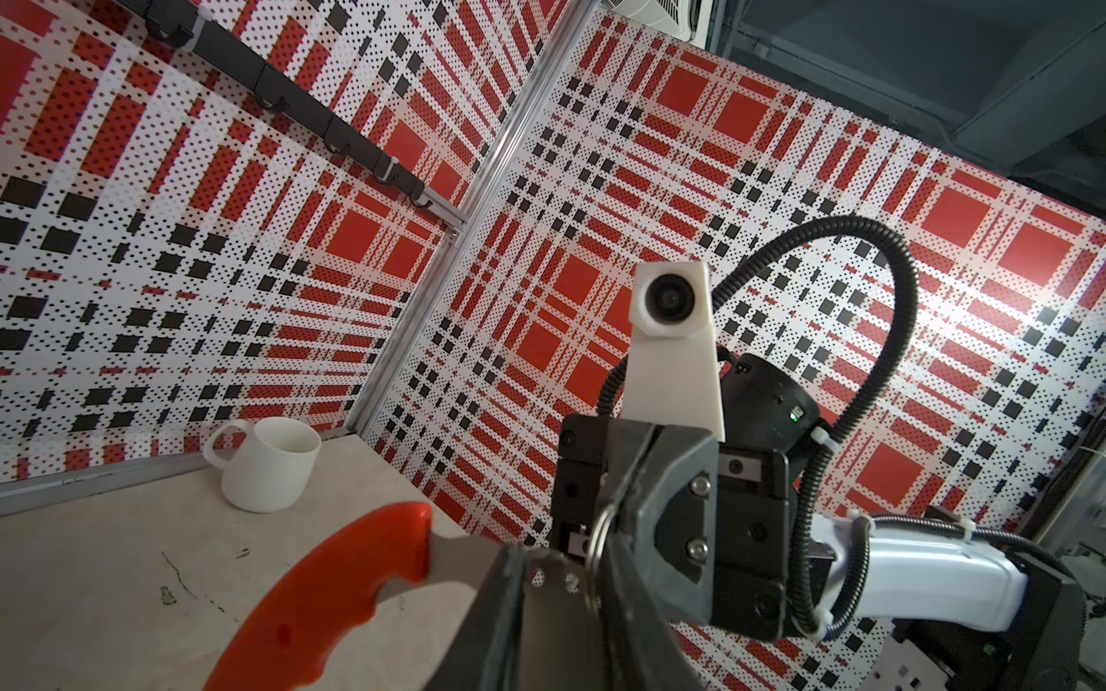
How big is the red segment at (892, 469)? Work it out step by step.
Physical size ≈ 6.9 cm
Edge pixels: (877, 494), (902, 454)
Size in pixels = √((902 - 877)² + (494 - 454)²) = 47 px
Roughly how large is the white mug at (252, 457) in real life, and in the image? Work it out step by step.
Physical size ≈ 14.1 cm
Edge pixels: (206, 440), (308, 478)
Size in pixels = √((308 - 206)² + (478 - 440)²) = 109 px
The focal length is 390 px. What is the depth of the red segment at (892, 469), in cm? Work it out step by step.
Depth = focal length · physical size / size in pixels = 390 · 6.9 / 47 = 57.3 cm
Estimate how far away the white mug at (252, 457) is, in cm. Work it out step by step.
Depth = focal length · physical size / size in pixels = 390 · 14.1 / 109 = 50.4 cm
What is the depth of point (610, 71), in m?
0.740
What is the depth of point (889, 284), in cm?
61.1
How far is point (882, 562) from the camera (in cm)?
27.5
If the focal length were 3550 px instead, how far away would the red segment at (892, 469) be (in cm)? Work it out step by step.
Depth = focal length · physical size / size in pixels = 3550 · 6.9 / 47 = 521.2 cm
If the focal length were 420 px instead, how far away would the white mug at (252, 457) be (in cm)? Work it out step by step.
Depth = focal length · physical size / size in pixels = 420 · 14.1 / 109 = 54.3 cm
